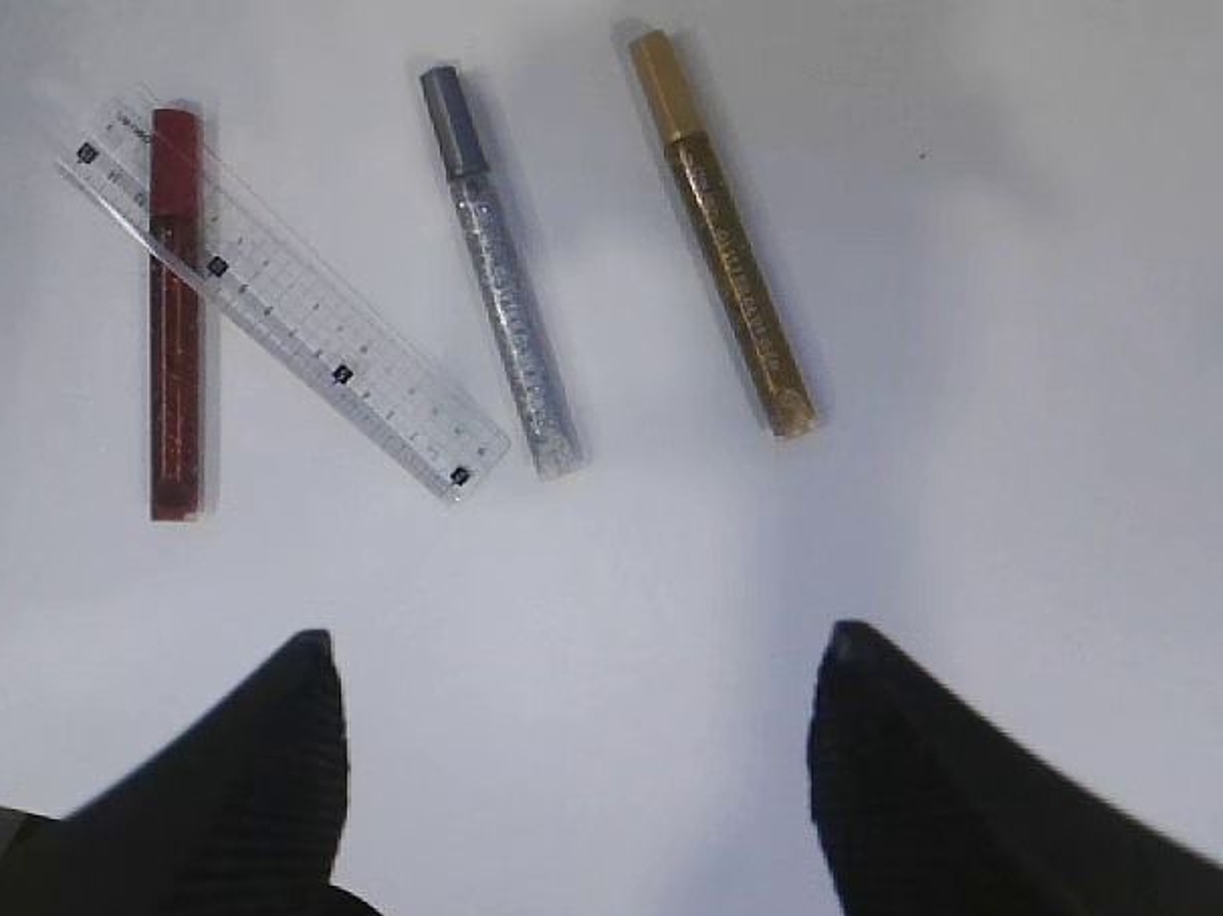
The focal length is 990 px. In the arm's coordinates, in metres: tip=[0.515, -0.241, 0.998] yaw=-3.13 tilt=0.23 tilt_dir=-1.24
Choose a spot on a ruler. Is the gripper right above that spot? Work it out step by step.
Ruler: at (257, 271)
Where the gripper would land: (606, 395)
Offset right in the picture ≈ -0.111 m
Offset up in the picture ≈ 0.040 m
Picture right, in the arm's axes = (cos(yaw), sin(yaw)) = (cos(-3.13), sin(-3.13)) = (-1.000, -0.012)
Picture up, in the arm's axes = (-sin(yaw), cos(yaw)) = (0.012, -1.000)
Move = offset right * picture right + offset up * picture up = -0.111 * (-1.000, -0.012) + 0.040 * (0.012, -1.000) = (0.111, -0.039) m
New position = tip + move = (0.515, -0.241) + (0.111, -0.039) = (0.626, -0.280) m
Length of the move = sqrt(0.111^2 + (-0.039)^2) = 0.118 m
Lined up (within 0.02 m)? 0.118 >= 0.02, so no
